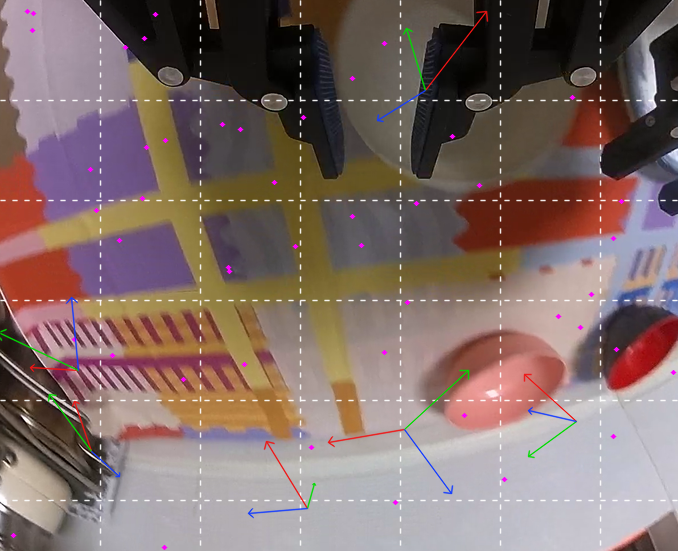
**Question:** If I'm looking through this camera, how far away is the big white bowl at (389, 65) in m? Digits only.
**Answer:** 0.164

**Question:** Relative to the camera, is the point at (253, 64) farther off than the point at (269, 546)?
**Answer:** No

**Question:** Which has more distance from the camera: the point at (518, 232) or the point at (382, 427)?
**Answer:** point at (382, 427)

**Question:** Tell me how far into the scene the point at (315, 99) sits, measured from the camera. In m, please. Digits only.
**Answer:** 0.075

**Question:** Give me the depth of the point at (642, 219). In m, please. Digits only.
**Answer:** 0.239

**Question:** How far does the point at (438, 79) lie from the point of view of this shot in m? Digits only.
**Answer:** 0.067

